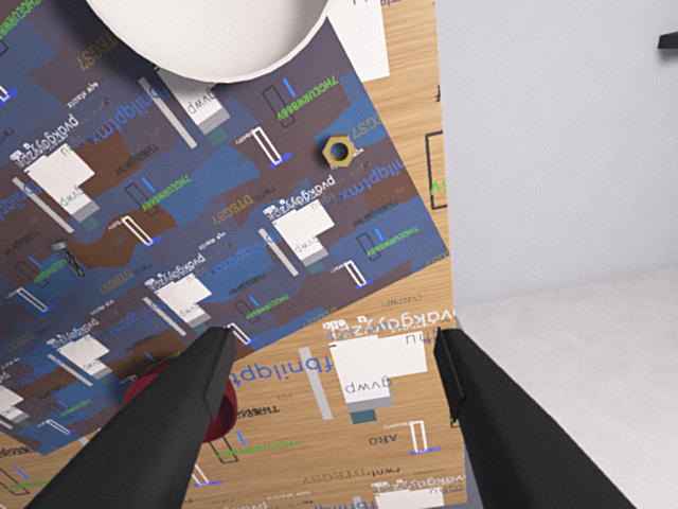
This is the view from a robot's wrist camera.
**Estimate depth: the nut at [339, 160].
a. 32.6 cm b. 63.5 cm**
a

**Assess if the bolt at [68, 256] is at a larger distance from the camera than the point at [302, 373].
a. No b. Yes**
a

**So how far is the nut at [339, 160] from the bolt at [68, 256]?
a. 47.6 cm b. 29.2 cm**
b

**Along the camera's optical axis, how much farther is the point at [555, 104] than the point at [241, 259]?
a. 40.6 cm b. 70.0 cm**
b

**depth check: the point at [563, 251] beyond the point at [162, 14]?
a. Yes b. No**
a

**The point at [543, 297] is how far from the camera?
a. 1483.6 cm b. 306.8 cm c. 139.5 cm d. 674.6 cm**
c

**Estimate the distance between the camera and the point at [99, 62].
a. 20.2 cm b. 29.2 cm**
b

**Please determine how far apart the point at [543, 297] and the point at [162, 14] are.
a. 907.9 cm b. 273.3 cm c. 149.9 cm d. 498.1 cm**
c

